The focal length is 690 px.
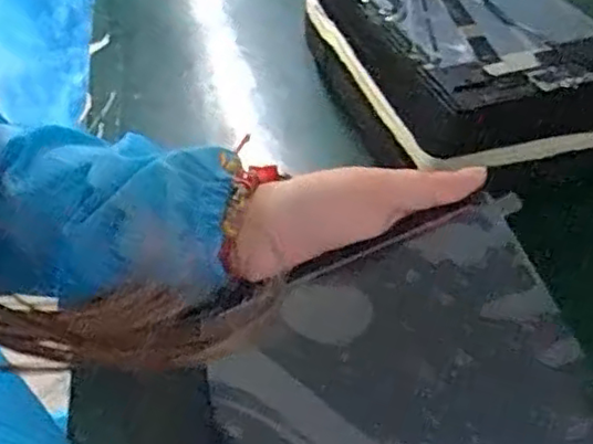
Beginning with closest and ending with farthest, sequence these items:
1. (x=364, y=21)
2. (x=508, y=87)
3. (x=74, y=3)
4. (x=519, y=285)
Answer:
(x=519, y=285)
(x=508, y=87)
(x=364, y=21)
(x=74, y=3)

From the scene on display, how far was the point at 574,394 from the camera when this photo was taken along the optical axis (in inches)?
9.95

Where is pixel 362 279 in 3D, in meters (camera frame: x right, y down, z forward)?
(0.031, 0.027, 0.321)

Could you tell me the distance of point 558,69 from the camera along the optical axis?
0.40m

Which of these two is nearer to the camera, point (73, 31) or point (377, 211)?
point (377, 211)

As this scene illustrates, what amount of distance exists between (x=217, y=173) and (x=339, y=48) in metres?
0.22

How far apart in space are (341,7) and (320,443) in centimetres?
32.8

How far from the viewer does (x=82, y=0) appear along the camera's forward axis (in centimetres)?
105.1

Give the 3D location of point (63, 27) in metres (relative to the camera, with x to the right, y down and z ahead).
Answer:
(-0.355, -0.299, 1.075)

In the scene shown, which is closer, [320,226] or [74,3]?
[320,226]

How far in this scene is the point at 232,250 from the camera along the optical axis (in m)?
0.34

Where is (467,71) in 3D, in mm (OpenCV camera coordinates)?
(101, -89, 403)

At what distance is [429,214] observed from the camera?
32.6 centimetres

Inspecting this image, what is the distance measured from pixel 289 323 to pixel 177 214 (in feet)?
0.26

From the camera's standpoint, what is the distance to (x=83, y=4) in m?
1.05

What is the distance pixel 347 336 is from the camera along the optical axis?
1.003ft

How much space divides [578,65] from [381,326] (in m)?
0.22

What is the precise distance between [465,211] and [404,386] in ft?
0.29

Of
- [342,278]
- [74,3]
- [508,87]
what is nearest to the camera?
[342,278]

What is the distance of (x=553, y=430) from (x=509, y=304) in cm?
5.4

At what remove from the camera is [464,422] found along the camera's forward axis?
264 millimetres

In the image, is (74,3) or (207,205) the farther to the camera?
(74,3)

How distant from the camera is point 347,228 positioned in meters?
0.33
